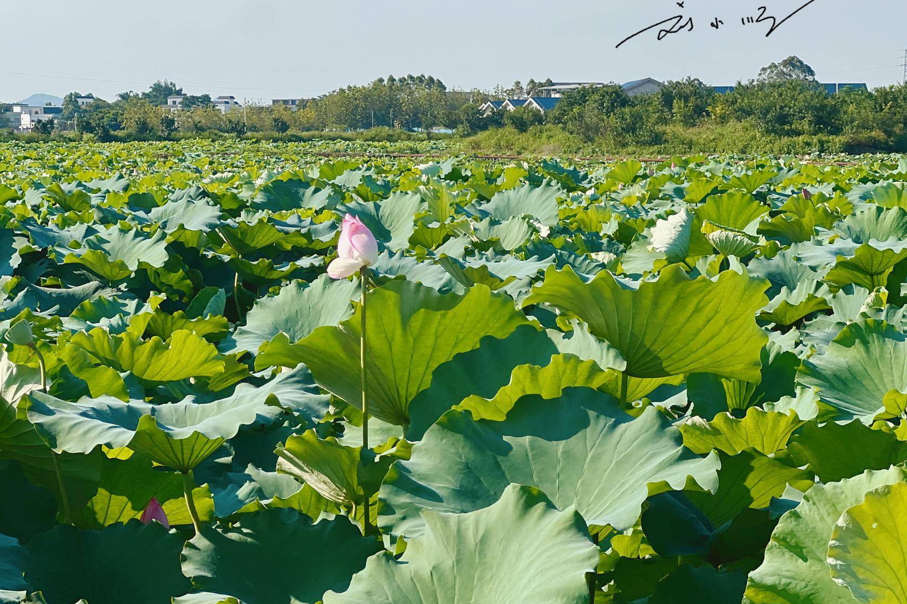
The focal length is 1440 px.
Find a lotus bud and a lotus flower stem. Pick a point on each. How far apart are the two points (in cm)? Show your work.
Lotus bud: at (354, 249), depth ≈ 238.6 cm
Lotus flower stem: at (364, 387), depth ≈ 239.2 cm
Offset in the image plane ≈ 23.0 cm
Depth offset = 239.2 - 238.6 = 0.6 cm
Total distance = √(offset in the image plane² + depth offset²) = √(23.0² + 0.6²) = 23.0 cm
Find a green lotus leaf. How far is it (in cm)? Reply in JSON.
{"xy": [544, 460], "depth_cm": 212.0}
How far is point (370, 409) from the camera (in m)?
2.540
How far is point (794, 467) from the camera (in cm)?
212.9
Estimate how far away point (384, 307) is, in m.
2.456
